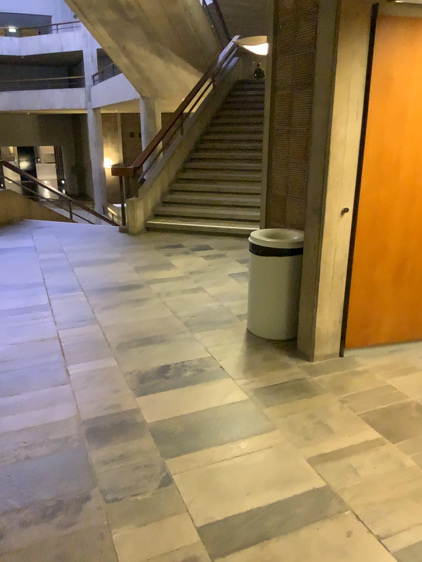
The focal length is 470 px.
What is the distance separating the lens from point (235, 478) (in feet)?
6.59

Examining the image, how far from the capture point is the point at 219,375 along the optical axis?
9.41ft

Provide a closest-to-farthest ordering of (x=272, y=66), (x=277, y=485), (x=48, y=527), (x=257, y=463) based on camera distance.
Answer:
1. (x=48, y=527)
2. (x=277, y=485)
3. (x=257, y=463)
4. (x=272, y=66)

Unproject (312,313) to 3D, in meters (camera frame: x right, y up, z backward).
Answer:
(0.64, -0.25, -2.94)

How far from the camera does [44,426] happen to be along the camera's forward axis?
7.75 ft

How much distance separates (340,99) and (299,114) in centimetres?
88

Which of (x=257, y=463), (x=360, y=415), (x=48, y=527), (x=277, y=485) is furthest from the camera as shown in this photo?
(x=360, y=415)

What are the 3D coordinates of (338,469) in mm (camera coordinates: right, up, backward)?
(569, -865, -2066)

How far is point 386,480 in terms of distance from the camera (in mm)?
2004

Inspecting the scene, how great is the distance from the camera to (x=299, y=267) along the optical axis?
10.3 feet

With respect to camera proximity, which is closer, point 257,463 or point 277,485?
point 277,485

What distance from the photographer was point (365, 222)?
2871 millimetres

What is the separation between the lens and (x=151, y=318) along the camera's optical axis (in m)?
3.71

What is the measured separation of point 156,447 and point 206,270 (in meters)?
2.87

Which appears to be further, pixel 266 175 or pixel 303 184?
pixel 266 175

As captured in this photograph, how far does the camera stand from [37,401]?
2.58 meters

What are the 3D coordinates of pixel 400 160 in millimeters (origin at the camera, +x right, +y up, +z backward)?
(1121, 677, -2750)

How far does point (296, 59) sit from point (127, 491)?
3032 mm

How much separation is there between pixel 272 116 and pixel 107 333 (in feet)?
6.85

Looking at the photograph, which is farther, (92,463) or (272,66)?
(272,66)

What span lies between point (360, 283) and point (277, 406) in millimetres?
995

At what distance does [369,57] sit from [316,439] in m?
2.07

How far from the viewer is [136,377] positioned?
9.28 ft
